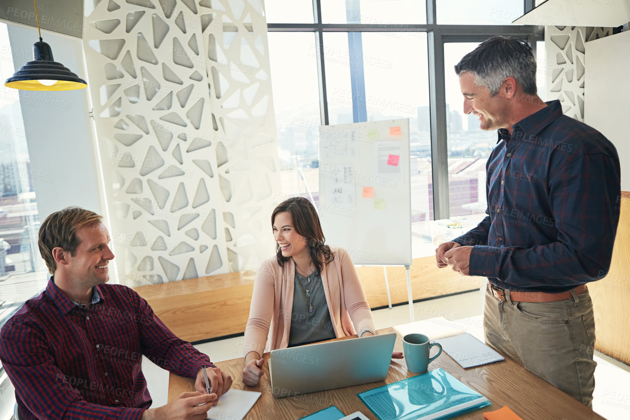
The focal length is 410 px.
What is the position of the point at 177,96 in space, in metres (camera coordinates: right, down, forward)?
(-1.17, -0.96, 3.53)

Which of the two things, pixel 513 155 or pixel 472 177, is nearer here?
pixel 513 155

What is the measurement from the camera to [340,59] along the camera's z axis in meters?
4.16

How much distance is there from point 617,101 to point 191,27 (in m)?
4.45

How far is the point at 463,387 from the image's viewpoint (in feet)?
3.80

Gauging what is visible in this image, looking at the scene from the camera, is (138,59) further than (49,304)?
Yes

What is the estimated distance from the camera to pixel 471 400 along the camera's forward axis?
3.59 ft

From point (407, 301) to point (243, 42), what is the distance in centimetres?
288

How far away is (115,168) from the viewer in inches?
137

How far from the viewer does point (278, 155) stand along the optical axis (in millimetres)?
3842

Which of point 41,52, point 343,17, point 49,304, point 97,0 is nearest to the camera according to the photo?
point 49,304

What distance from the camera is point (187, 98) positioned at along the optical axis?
355 centimetres

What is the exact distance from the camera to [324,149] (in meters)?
3.37

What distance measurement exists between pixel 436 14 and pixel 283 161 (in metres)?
2.24

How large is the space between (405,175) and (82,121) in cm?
254

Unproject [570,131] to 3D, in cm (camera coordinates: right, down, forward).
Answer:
(78, -24, 126)

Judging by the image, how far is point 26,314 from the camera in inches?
49.4

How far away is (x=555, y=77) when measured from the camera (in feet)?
15.5

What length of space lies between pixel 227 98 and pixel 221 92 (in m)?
0.07

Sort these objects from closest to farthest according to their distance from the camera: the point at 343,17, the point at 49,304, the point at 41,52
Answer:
the point at 49,304, the point at 41,52, the point at 343,17

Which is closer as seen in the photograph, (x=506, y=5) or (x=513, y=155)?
(x=513, y=155)

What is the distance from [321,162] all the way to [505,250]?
2.21 meters

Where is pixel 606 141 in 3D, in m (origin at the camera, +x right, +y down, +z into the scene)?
(0.88, -0.21, 1.25)
